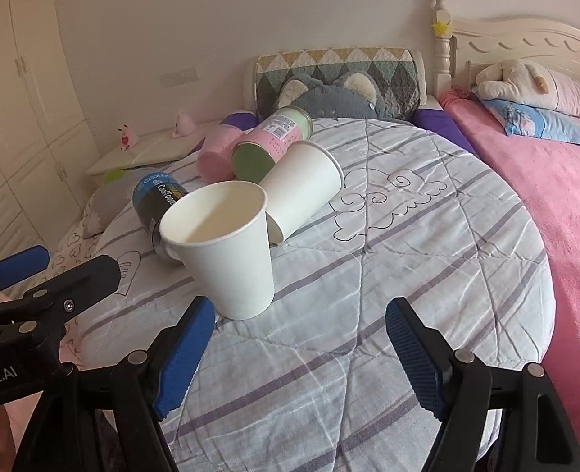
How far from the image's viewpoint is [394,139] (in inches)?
15.39

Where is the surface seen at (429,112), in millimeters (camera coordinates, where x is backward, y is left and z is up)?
(-833, -497, 438)

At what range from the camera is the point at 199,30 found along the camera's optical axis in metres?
1.04

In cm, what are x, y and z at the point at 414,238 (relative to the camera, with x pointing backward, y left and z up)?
(-23.8, -11.4, -0.2)

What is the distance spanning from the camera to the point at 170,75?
4.038ft

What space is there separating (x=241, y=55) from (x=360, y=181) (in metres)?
1.16

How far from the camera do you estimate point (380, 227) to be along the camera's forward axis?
0.845 ft

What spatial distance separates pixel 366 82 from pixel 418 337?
997mm

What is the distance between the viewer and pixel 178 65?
118.2cm

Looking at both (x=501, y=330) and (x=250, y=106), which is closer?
(x=501, y=330)

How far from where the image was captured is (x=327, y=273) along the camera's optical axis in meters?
0.23

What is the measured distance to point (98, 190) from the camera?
3.732ft

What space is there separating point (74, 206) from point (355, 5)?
6.678 feet

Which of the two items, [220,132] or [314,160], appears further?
[220,132]

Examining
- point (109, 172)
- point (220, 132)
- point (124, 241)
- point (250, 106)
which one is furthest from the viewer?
point (109, 172)

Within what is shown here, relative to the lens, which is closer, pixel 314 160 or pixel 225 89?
pixel 314 160

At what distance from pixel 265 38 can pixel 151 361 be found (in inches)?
52.97

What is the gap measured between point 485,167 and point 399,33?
0.98 meters

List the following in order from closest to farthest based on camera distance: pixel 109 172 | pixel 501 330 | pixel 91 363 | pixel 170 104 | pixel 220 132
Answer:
pixel 501 330
pixel 91 363
pixel 220 132
pixel 109 172
pixel 170 104

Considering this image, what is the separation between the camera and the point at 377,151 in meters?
0.37

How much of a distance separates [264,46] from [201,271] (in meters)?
1.26

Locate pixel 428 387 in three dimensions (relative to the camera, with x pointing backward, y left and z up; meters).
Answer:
(-0.067, -0.041, -0.046)

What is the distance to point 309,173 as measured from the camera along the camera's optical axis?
0.834 feet
